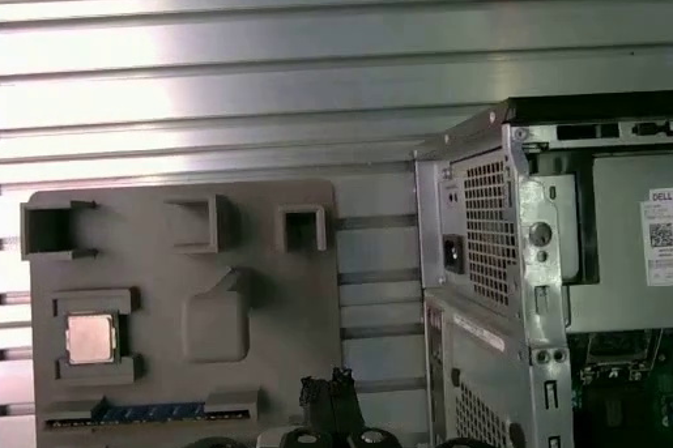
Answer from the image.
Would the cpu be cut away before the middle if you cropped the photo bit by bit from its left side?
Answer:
yes
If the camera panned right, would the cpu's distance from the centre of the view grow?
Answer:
yes
